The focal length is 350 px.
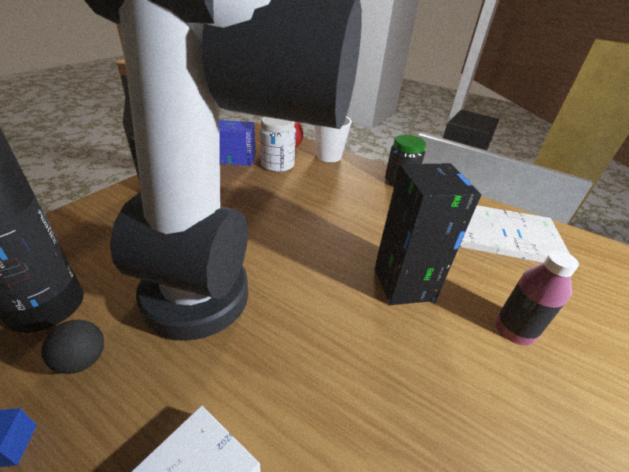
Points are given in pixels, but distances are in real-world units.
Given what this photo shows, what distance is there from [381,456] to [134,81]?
0.42m

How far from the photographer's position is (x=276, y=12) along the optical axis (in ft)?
0.90

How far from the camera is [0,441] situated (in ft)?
0.99

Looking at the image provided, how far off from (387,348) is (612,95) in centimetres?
199.7

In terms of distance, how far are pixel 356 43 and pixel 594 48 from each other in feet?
6.39

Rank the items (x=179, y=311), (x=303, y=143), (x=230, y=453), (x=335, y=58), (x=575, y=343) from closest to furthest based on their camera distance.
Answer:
(x=335, y=58) → (x=230, y=453) → (x=179, y=311) → (x=575, y=343) → (x=303, y=143)

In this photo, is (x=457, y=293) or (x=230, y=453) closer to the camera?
(x=230, y=453)

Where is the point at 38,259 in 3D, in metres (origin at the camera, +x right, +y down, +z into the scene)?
(-0.305, 0.026, 0.387)

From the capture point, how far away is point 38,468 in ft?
1.04

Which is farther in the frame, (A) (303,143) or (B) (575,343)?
(A) (303,143)

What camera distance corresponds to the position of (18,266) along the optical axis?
0.37m

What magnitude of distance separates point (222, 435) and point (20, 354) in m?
0.27

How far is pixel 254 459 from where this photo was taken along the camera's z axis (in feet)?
1.02

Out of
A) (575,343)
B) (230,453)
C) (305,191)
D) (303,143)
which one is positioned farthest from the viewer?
(303,143)

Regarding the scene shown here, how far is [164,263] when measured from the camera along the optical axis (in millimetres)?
372

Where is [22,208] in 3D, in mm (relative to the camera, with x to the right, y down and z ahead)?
(-298, -28, 358)

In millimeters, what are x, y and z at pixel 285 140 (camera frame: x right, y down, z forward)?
(-61, -198, 725)

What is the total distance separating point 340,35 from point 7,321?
48.0 cm

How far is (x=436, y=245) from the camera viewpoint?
43.3 cm

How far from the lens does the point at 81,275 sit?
50.1cm

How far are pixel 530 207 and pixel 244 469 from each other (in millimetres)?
1882

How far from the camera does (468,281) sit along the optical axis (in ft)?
1.78
